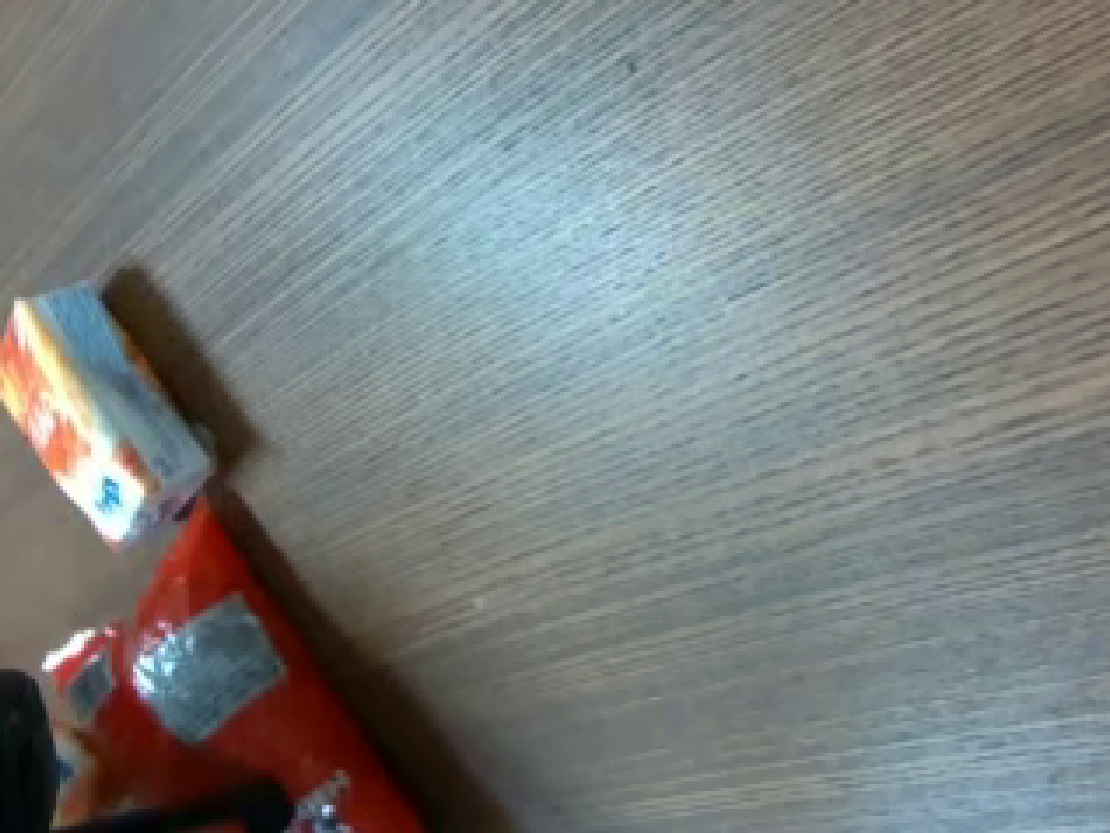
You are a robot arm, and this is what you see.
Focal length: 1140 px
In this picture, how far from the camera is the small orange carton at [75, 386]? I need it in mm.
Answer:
About 335 millimeters from the camera.
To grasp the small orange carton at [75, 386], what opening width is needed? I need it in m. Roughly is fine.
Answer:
Approximately 0.05 meters.
